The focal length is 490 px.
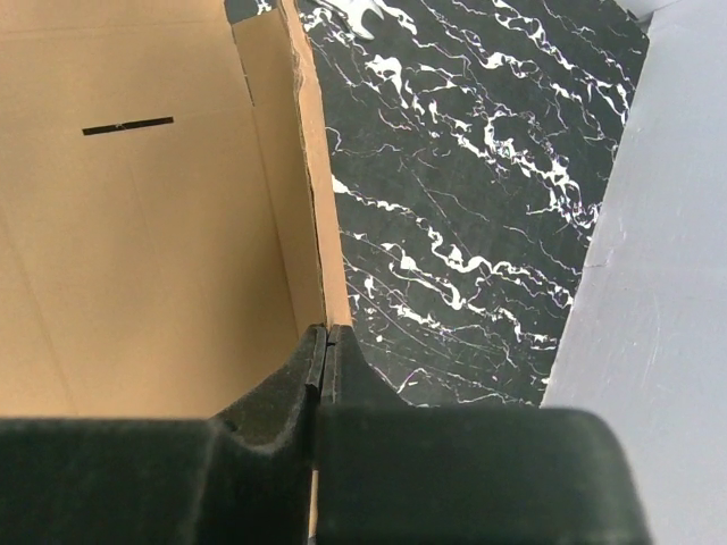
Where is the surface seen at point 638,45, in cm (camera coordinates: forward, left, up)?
(65.8, -36.6, 30.1)

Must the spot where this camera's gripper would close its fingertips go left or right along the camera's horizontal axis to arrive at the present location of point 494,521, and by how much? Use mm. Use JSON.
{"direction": "right", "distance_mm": 18}

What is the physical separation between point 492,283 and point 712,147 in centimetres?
29.1

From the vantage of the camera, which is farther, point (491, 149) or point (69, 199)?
point (491, 149)

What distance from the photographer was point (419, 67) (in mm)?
490

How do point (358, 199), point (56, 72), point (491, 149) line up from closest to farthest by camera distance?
1. point (56, 72)
2. point (358, 199)
3. point (491, 149)

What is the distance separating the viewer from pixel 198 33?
0.356m

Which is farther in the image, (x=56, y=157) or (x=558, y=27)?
(x=558, y=27)

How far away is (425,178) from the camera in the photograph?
19.74 inches

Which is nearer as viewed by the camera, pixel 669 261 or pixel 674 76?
pixel 669 261

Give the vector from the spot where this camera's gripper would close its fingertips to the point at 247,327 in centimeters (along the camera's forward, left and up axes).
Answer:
(25.7, 8.6, -2.6)

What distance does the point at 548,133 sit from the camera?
22.97 inches

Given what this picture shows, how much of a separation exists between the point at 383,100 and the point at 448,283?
19.6 centimetres

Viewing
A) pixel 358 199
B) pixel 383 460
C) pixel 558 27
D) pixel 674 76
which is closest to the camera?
pixel 383 460

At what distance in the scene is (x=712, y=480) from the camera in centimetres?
44.8

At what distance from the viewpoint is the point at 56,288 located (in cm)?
32.8

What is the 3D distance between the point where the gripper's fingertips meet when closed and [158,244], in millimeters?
256

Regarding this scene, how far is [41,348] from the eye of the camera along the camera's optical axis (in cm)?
32.7

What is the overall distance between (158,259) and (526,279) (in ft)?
1.339

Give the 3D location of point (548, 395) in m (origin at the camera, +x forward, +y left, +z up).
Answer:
(0.609, -0.228, -0.152)

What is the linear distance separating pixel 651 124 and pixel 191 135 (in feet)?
1.859

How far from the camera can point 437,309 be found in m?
0.519

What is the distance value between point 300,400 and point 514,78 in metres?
0.554

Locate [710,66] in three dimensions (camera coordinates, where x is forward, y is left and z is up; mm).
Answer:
(590, -413, 245)

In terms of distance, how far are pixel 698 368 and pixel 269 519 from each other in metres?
0.558

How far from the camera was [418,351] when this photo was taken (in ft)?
1.673

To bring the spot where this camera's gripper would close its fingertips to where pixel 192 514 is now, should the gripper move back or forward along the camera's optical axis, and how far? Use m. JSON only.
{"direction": "back", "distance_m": 0.118}
